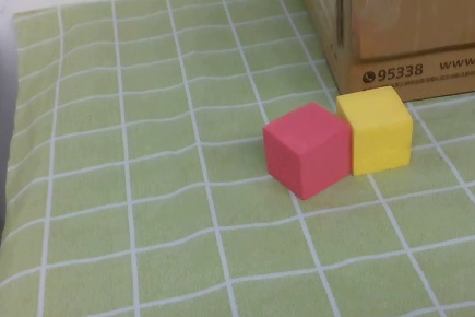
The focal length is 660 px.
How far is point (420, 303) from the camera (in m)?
0.329
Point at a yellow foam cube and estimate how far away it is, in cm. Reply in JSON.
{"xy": [376, 129], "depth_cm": 38.5}
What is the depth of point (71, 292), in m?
0.355
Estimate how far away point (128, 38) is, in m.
0.567
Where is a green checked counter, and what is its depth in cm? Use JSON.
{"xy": [186, 285], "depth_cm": 35.1}
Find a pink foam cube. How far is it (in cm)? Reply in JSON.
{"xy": [306, 149], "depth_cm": 37.2}
